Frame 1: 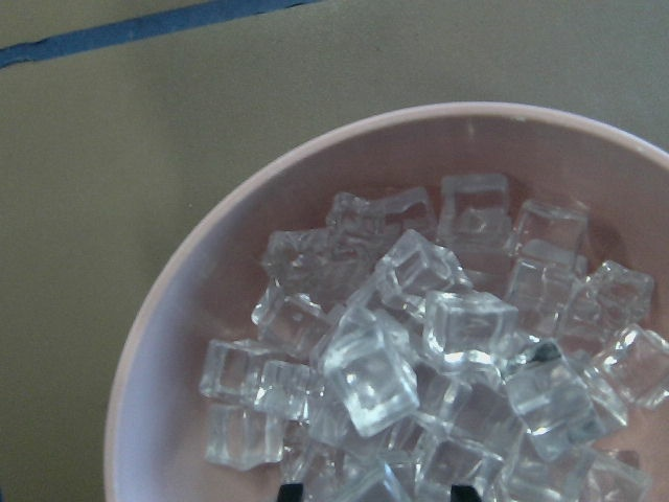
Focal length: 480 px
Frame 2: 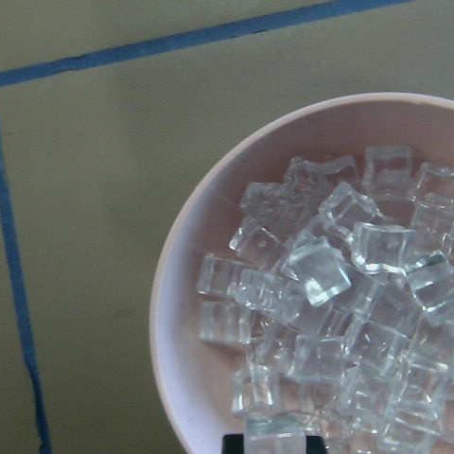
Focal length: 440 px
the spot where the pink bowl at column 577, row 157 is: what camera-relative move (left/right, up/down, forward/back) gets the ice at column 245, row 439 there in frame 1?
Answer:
10.4 centimeters right, 9.9 centimeters up, 4.5 centimeters back.
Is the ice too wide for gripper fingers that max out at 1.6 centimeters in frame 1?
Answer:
Yes.
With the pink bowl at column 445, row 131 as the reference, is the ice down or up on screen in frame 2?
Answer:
Down.
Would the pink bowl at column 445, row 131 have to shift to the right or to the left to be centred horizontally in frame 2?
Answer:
Left.
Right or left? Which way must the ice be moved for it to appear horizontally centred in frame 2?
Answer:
Left.
